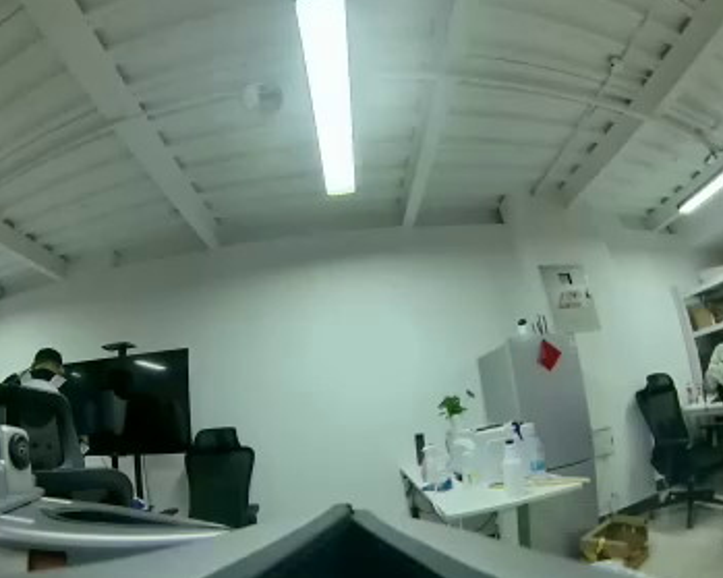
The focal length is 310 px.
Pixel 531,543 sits 1284 mm from the camera.
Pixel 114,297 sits 2396 mm from the camera.
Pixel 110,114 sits 1312 mm from the camera.
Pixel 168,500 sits 1733 mm from the camera.
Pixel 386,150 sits 2145 mm from the camera.
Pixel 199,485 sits 1647 mm from the camera.
